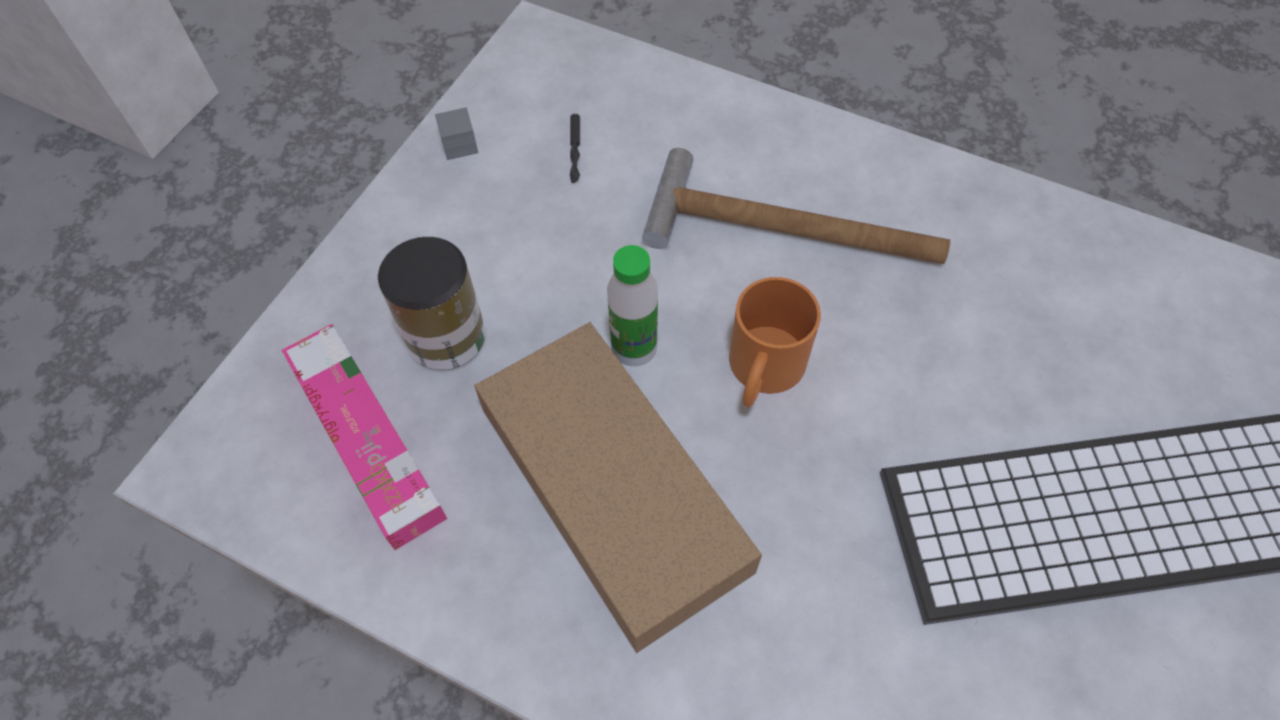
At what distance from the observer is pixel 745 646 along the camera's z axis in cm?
72.1

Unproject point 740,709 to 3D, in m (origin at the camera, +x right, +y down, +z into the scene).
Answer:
(0.076, 0.264, 0.698)

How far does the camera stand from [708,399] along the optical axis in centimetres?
82.8

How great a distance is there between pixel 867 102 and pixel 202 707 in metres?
1.621

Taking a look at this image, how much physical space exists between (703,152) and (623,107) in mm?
107

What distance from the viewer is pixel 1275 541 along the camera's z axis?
0.744m

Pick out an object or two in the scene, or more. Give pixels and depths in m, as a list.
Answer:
- keyboard (1089, 518): 0.752 m
- bottle (633, 307): 0.761 m

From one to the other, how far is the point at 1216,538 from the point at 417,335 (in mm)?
675

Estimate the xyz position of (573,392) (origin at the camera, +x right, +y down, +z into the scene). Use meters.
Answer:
(-0.056, 0.027, 0.775)

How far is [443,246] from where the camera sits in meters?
0.779

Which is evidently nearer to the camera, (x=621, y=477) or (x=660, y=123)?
(x=621, y=477)

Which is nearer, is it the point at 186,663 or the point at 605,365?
the point at 605,365

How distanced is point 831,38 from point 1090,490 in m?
1.484

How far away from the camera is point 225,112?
192.1cm

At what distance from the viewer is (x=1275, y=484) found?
76.5cm

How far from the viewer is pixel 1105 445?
0.787 meters

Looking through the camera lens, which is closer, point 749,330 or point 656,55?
point 749,330

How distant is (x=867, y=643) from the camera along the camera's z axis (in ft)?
2.366
